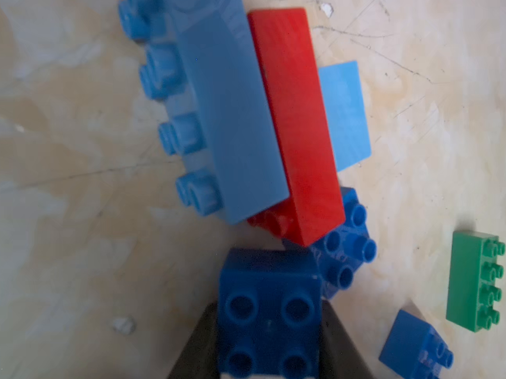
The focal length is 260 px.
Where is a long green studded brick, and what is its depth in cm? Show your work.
Position in the image: (474, 280)
Opposite edges: (471, 331), (480, 233)
Size in pixels = √((480 - 471)² + (331 - 233)²) = 98 px
Physical size ≈ 6.6 cm
Depth = focal length · physical size / size in pixels = 260 · 6.6 / 98 = 17.5 cm
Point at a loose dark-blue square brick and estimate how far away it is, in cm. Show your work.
Position in the image: (412, 348)
Opposite edges: (401, 376), (437, 332)
Size in pixels = √((437 - 401)² + (376 - 332)²) = 57 px
Physical size ≈ 3.2 cm
Depth = focal length · physical size / size in pixels = 260 · 3.2 / 57 = 14.6 cm
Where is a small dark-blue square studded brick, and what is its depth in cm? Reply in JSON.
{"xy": [269, 280], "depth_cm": 7.9}
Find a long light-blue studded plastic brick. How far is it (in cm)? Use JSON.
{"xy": [224, 99], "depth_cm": 6.5}
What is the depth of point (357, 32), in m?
0.136
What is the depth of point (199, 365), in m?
0.067
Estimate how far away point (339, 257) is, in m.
0.106
